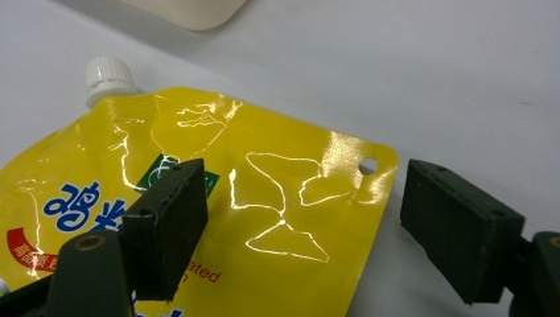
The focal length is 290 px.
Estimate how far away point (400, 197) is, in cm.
11.4
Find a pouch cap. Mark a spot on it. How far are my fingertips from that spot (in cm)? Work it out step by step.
Where the fingertips would meet: at (302, 175), depth ~ 11.2 cm
Pouch cap: at (108, 75), depth ~ 12.8 cm
Ahead = object depth - fingertip depth = 12.8 - 11.2 = 1.6 cm
Right of the fingertips ~ -8.6 cm
Down from the fingertips ~ -4.4 cm
Total distance = sqrt(ahead**2 + right**2 + down**2) = sqrt(1.6**2 + (-8.6)**2 + (-4.4)**2) = 9.8 cm
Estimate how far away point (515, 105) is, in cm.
13.0
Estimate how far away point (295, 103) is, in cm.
14.1
